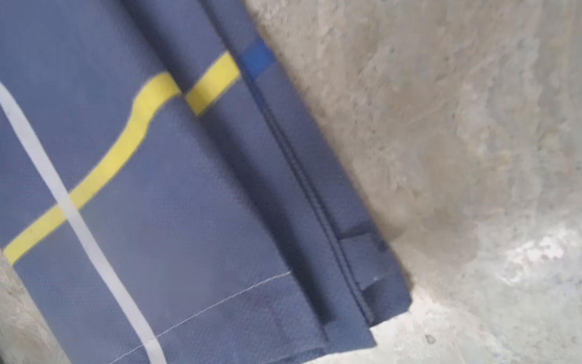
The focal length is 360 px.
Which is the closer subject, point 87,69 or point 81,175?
point 87,69

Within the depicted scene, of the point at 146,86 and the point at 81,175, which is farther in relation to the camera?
the point at 81,175

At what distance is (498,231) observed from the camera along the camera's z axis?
4.70 inches

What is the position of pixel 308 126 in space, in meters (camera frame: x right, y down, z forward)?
(0.006, -0.019, 0.130)

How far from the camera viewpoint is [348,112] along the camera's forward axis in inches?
4.99

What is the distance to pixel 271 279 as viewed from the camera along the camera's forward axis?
13.9 cm

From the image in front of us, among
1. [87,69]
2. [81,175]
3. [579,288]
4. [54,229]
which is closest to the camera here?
[579,288]

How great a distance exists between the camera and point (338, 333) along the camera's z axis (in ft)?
0.471

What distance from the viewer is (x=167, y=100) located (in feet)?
0.426

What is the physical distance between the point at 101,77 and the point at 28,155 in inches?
2.71

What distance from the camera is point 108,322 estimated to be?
0.600 ft

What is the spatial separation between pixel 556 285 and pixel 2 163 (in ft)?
0.819

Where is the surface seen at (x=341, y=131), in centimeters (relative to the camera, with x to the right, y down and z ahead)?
(1.8, -1.7, 12.9)

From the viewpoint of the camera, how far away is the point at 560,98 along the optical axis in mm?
106

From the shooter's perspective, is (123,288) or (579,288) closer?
(579,288)

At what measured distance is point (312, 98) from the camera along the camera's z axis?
0.130 metres

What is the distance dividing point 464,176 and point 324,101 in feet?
0.172

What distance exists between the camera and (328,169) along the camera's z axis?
0.431ft

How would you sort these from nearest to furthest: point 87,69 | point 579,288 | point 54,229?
point 579,288 < point 87,69 < point 54,229

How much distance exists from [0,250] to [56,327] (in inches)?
2.47

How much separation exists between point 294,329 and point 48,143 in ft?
0.442

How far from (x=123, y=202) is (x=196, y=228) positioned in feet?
0.120

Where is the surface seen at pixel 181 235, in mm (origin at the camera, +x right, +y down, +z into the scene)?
(-46, 21, 147)
